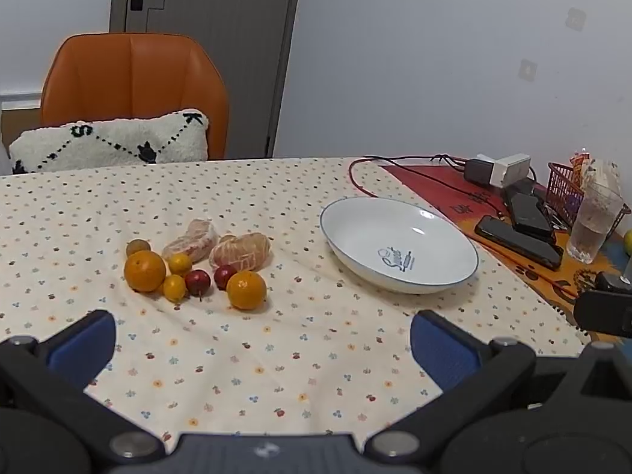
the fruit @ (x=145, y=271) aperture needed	4.1 centimeters
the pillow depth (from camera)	104.5 centimeters
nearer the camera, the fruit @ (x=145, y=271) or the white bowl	The fruit
